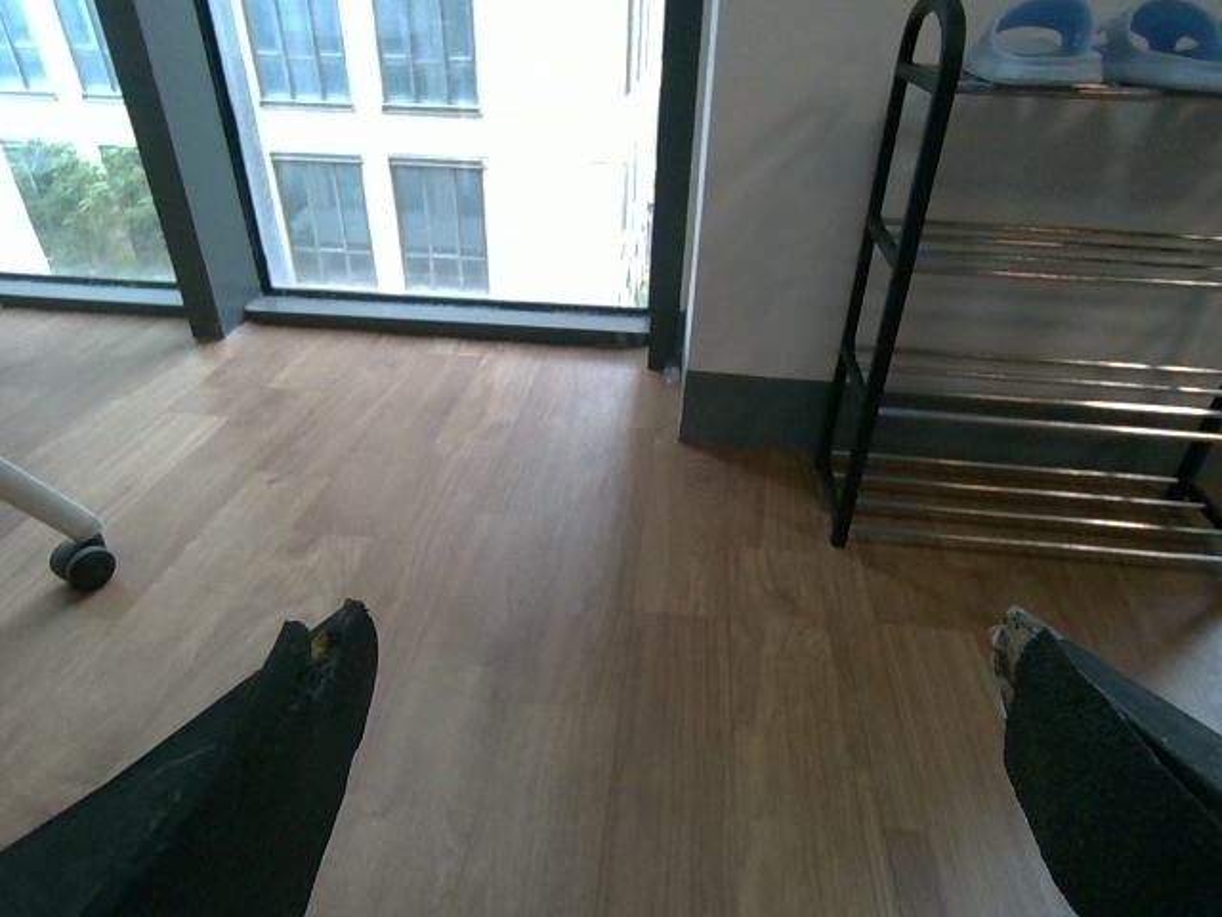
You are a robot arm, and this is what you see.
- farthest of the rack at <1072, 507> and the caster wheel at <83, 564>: The rack
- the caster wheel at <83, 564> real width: 6.2 centimeters
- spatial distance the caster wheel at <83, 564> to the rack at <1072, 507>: 123.1 centimeters
